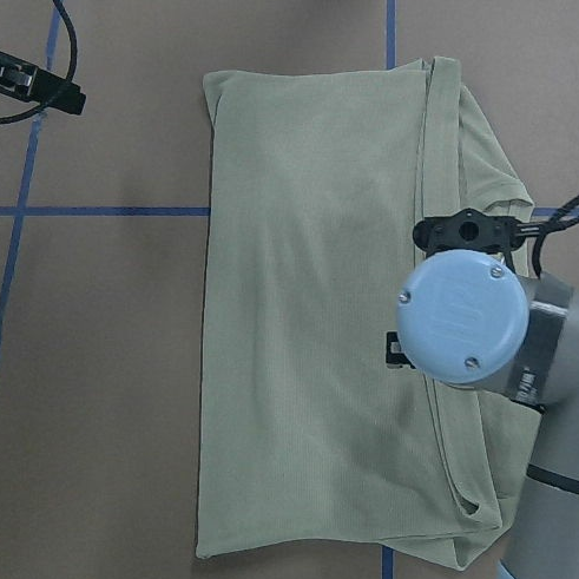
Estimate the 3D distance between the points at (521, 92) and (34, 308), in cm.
58.5
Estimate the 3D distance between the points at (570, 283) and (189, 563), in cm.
46.8
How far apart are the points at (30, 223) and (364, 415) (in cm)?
42.4
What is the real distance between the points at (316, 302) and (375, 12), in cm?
38.0
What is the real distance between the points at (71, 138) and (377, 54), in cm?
36.3
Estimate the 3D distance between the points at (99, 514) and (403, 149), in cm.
48.9
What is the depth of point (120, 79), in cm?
95.5
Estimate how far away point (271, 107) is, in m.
0.92
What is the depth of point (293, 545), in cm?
77.0
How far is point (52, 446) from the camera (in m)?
0.81
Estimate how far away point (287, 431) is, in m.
0.78
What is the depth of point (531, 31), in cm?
98.4
